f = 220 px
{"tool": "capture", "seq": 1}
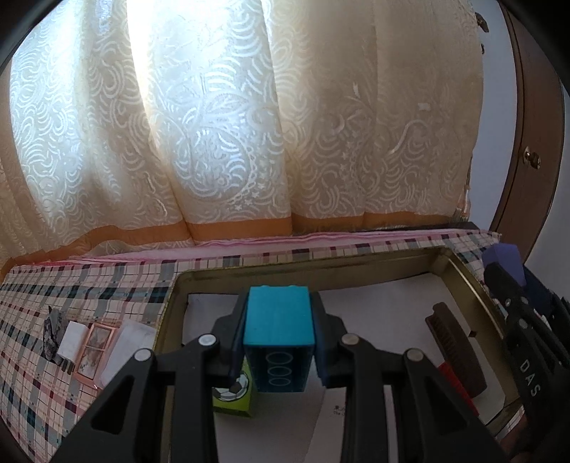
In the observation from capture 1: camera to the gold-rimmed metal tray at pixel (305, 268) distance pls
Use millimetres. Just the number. 200
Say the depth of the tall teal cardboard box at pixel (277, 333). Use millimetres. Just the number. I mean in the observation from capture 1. 88
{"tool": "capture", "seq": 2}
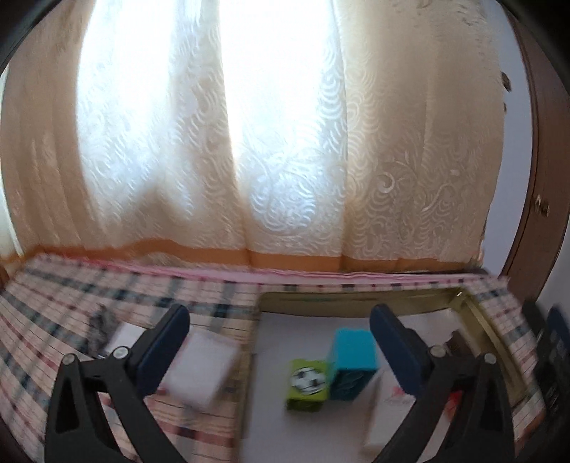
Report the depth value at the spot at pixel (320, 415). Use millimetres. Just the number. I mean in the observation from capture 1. 103
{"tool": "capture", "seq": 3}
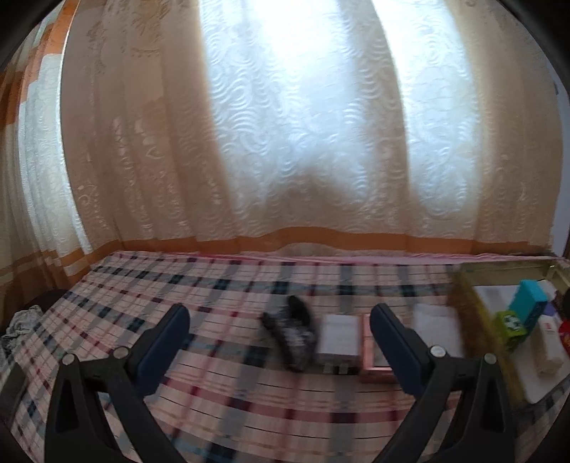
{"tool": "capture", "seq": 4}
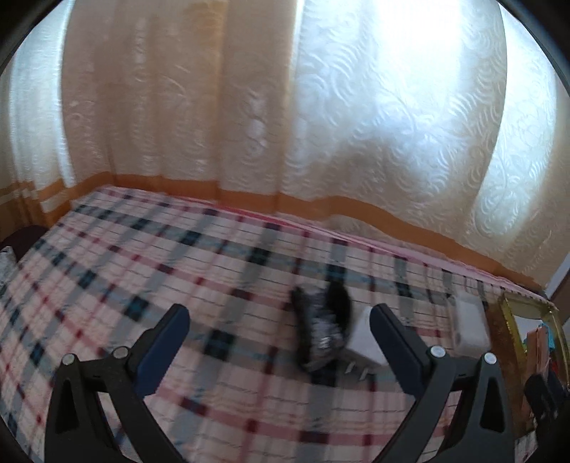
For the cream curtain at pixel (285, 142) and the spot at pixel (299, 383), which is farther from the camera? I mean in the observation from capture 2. cream curtain at pixel (285, 142)
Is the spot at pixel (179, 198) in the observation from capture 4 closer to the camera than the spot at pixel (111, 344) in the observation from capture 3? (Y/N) N
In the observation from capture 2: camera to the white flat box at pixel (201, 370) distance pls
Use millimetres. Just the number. 165
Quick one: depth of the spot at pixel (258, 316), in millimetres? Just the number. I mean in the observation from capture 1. 97
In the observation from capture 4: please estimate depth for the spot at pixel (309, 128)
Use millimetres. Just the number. 212
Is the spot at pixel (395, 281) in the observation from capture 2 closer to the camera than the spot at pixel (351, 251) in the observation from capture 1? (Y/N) N
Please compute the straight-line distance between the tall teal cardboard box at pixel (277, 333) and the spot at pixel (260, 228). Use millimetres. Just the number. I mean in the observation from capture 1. 215
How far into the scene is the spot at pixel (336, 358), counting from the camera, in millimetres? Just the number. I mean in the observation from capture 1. 71
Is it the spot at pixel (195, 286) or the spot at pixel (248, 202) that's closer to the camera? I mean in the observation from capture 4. spot at pixel (195, 286)
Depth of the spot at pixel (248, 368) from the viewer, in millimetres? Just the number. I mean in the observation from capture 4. 141
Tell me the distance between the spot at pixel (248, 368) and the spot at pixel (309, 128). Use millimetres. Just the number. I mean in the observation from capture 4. 235
